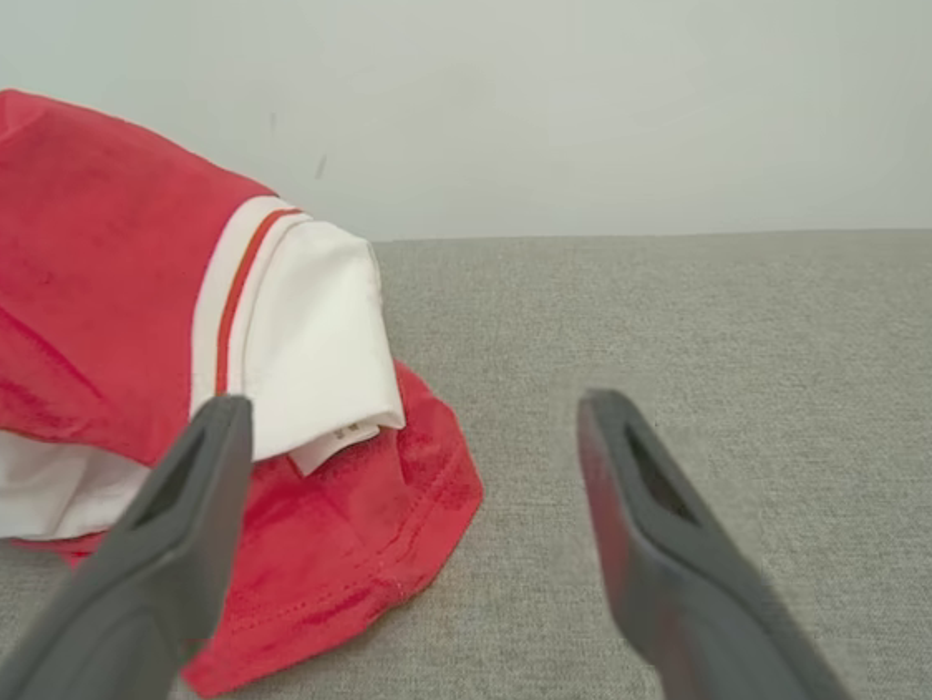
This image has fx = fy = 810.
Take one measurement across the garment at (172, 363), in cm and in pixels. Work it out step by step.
Actual size ≈ 13.2 cm
Edges: (65, 551), (269, 195)
Size in pixels = √((269 - 65)² + (551 - 195)²) = 410 px
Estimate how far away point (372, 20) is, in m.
0.570
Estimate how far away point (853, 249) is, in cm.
44.0
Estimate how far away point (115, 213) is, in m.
0.238
